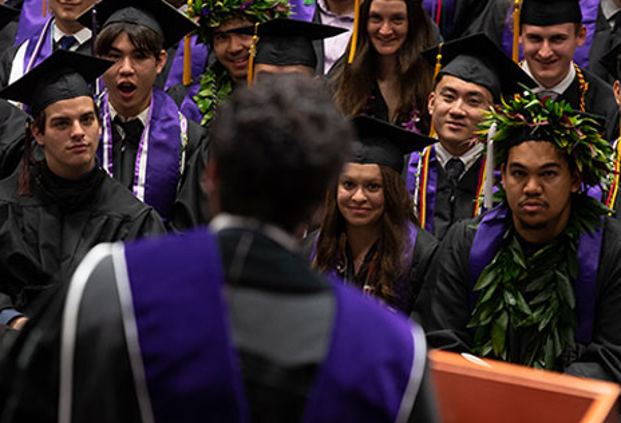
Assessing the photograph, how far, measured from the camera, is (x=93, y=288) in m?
3.88

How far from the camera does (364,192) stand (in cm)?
1000

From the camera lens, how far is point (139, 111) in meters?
11.8

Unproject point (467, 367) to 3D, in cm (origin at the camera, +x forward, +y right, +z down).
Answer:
(547, 32, 32)

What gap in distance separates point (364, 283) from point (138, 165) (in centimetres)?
202

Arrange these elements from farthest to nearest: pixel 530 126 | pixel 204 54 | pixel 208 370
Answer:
pixel 204 54
pixel 530 126
pixel 208 370

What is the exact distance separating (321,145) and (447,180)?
7.38 m

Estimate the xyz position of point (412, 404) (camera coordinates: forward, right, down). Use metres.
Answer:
(4.01, 0.15, 0.29)

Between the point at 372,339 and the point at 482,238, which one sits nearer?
the point at 372,339

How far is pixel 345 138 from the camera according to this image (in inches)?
153

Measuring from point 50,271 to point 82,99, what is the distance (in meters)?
0.69

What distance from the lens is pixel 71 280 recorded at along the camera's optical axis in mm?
3889

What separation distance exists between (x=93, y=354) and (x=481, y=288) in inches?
216

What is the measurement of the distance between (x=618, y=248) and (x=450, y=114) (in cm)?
189

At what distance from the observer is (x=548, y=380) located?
17.4 ft

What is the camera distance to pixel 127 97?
38.3 feet

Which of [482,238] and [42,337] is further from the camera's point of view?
[482,238]

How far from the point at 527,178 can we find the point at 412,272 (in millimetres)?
974

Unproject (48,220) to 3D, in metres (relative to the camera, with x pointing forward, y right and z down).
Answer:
(10.31, -1.01, 0.03)

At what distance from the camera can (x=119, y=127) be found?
11.7m

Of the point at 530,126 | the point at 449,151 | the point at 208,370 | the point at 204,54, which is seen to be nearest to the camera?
the point at 208,370

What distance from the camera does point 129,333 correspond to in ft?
12.6

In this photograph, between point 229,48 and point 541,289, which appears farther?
point 229,48
